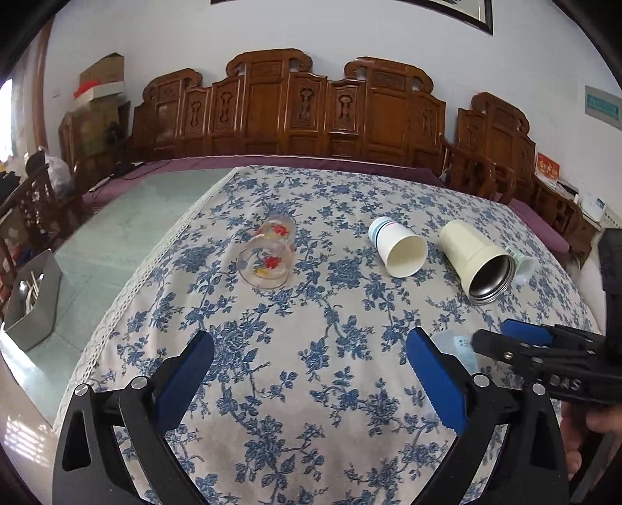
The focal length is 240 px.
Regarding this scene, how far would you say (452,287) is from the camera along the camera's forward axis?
325 mm

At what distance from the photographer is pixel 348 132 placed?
1.19 metres

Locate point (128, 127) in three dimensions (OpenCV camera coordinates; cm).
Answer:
(-141.4, -106.4, 122.0)

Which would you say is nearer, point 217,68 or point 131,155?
point 217,68

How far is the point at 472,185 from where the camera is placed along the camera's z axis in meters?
0.83

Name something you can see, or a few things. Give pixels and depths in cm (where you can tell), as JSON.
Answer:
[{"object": "blue floral cloth", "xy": [311, 389], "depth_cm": 20.8}, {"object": "table", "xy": [128, 229], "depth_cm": 41.9}, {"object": "grey bin", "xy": [35, 307]}, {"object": "white paper cup", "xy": [396, 247], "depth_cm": 31.0}, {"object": "cream metal-lined tumbler", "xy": [476, 258], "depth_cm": 27.0}]

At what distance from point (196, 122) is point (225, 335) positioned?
1520 mm

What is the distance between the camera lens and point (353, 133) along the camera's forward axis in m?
1.18

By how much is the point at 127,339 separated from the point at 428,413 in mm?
350

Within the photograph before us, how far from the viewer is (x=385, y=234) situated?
0.33 meters

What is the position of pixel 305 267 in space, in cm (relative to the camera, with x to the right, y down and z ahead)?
(-0.7, 0.6, 34.5)

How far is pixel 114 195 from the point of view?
2.771ft

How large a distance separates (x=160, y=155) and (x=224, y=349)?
1.68 metres

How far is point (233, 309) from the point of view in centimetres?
28.0

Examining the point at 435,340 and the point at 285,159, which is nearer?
the point at 435,340

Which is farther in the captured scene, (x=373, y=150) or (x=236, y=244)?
(x=373, y=150)

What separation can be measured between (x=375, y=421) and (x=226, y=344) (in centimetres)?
17.3

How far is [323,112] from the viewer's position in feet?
3.77
